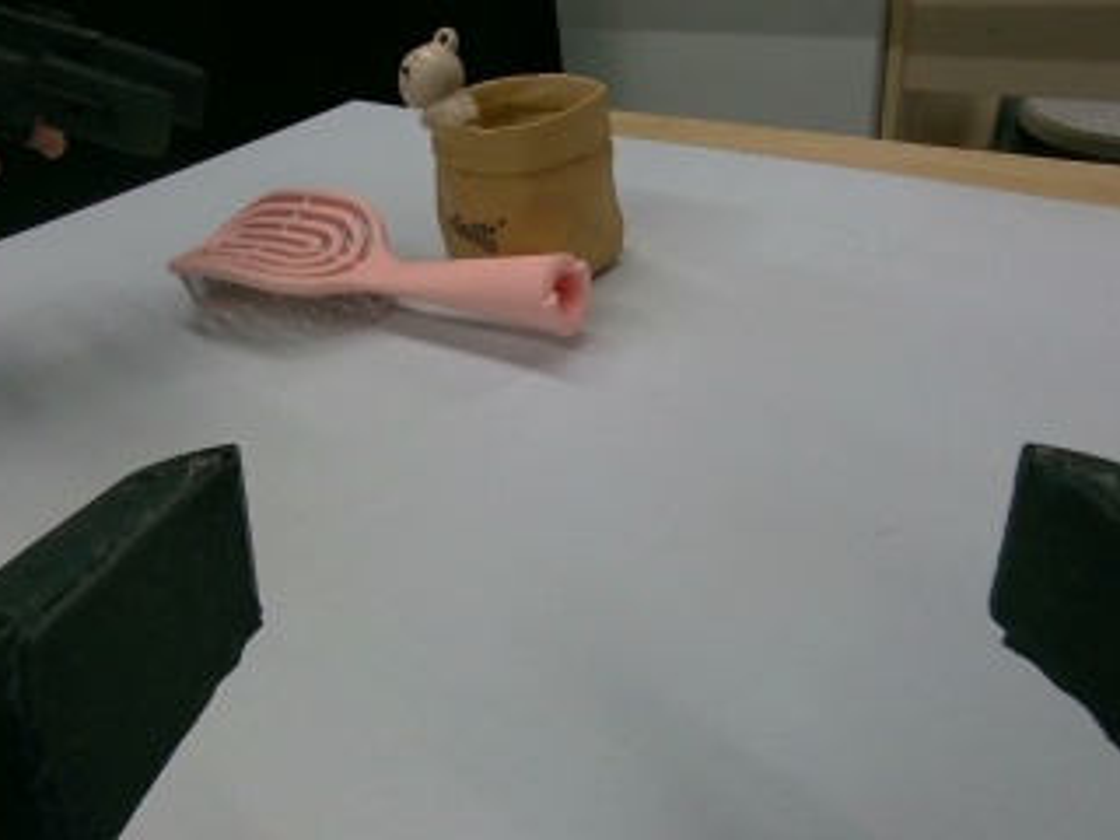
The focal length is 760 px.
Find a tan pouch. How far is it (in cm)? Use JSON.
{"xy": [523, 166], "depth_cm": 29.4}
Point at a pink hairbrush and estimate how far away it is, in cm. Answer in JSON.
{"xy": [299, 267], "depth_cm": 34.0}
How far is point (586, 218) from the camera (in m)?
0.317
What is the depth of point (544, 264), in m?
0.281
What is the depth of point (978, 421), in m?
0.231
